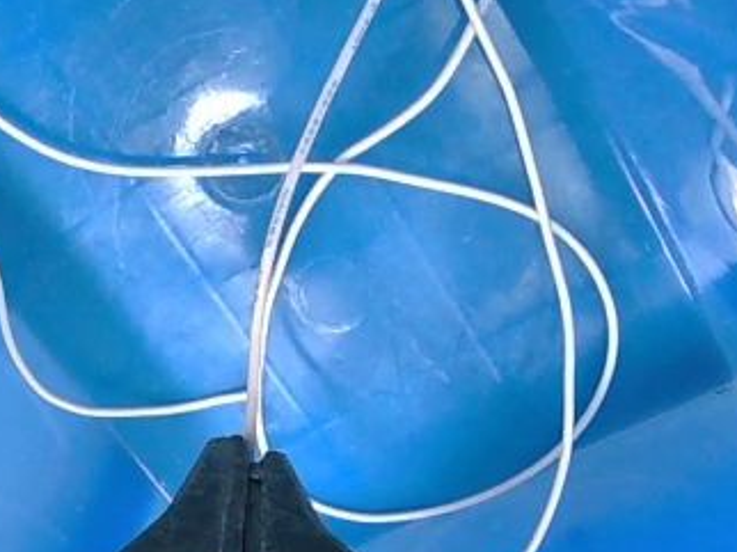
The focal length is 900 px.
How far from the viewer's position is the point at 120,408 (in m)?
0.202

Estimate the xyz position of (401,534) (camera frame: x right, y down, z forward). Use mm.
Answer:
(8, 61, 210)

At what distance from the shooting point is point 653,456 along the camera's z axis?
190 mm

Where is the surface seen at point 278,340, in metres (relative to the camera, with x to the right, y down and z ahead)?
(-0.020, 0.014, 0.196)

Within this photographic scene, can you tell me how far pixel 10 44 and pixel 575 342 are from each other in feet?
0.428

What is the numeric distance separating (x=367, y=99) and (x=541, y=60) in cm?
3.3

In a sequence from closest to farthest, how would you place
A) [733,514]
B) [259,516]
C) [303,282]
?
[259,516], [733,514], [303,282]

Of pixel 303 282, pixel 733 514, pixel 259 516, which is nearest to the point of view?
pixel 259 516

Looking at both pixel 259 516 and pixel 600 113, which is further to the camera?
pixel 600 113

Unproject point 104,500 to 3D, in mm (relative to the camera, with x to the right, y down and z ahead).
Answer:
(-60, 51, 194)

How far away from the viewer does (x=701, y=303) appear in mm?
192

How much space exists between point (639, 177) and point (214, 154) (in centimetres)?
8.4

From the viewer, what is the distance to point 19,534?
0.550ft

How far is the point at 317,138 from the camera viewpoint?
0.180m

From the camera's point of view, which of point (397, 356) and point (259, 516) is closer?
point (259, 516)

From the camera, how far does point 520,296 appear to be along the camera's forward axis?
192 mm

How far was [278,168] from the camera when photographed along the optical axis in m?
0.182

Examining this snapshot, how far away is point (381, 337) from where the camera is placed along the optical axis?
0.643 ft

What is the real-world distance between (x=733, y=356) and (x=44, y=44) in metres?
0.153

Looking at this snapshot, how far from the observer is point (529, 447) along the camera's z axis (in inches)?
8.05

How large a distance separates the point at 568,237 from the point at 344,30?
2.38 inches

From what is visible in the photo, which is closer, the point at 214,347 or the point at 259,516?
the point at 259,516
